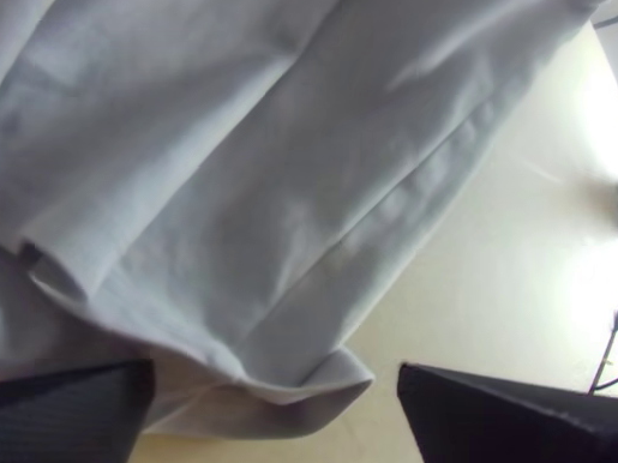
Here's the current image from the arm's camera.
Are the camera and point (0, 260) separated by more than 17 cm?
No
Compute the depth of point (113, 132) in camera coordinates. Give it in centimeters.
Roughly 10.5 cm
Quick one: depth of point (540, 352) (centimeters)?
Roughly 25.9 cm
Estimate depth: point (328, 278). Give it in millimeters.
Roughly 136 mm
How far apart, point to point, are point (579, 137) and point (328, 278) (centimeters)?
Roughly 37.5 cm
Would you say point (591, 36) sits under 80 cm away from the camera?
Yes
